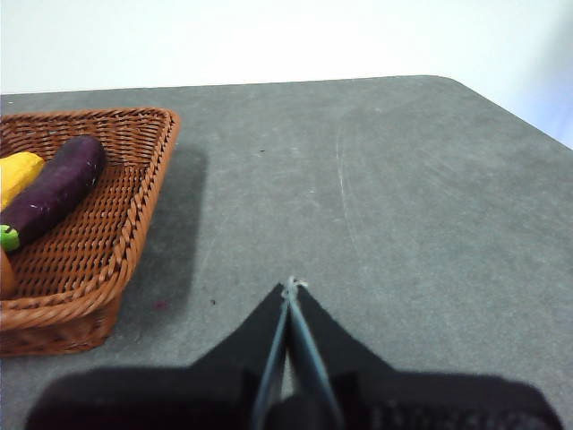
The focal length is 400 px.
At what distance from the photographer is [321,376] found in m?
0.079

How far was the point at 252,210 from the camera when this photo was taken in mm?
384

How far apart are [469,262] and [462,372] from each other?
0.106m

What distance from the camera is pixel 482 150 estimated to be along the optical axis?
1.605 feet

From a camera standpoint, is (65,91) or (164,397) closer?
(164,397)

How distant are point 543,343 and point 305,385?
0.761ft

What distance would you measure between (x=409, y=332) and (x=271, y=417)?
214 millimetres

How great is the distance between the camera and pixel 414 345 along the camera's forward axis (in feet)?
0.849

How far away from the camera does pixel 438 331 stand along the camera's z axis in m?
0.268

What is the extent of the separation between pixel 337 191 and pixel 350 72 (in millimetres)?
393

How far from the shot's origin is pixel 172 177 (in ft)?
1.425

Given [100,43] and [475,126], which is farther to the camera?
[100,43]

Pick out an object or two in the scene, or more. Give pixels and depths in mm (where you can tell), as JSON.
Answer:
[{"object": "basket", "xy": [135, 192]}, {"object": "yellow vegetable", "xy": [16, 173], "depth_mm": 343}, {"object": "dark purple eggplant", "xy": [56, 187], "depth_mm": 330}, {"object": "potato", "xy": [4, 273], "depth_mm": 247}]

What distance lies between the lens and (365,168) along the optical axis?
0.455m

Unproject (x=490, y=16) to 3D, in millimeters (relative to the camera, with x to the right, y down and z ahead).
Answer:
(341, -343, 704)

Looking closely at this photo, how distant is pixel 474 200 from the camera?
0.399 m

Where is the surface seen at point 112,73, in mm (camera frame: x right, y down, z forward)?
(-300, -232, 672)

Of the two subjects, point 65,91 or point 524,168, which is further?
point 65,91
